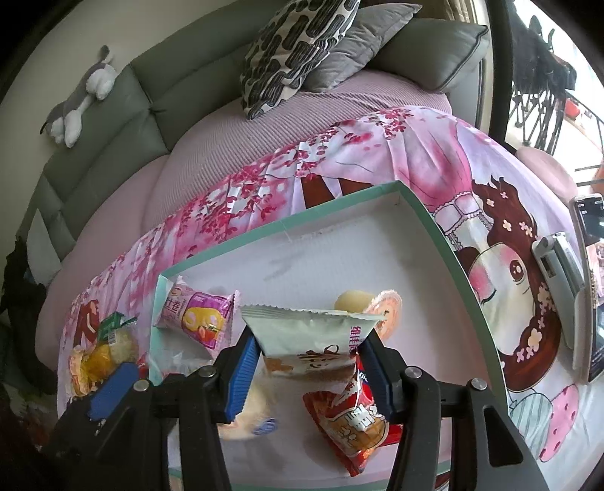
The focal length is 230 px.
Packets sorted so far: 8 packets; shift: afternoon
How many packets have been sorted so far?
8 packets have been sorted so far.

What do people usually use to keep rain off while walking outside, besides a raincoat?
An umbrella

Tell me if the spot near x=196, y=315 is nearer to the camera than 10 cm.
no

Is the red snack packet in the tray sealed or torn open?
It looks sealed

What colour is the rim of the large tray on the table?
The rim of the tray is pale green.

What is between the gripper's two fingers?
The gripper is holding a pale, whitish-green snack packet.

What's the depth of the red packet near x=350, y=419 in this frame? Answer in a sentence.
The camera is separated from the red packet near x=350, y=419 by 10 cm.

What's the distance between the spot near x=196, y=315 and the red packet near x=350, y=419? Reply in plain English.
Straight-line distance, the spot near x=196, y=315 to the red packet near x=350, y=419: 15 cm.

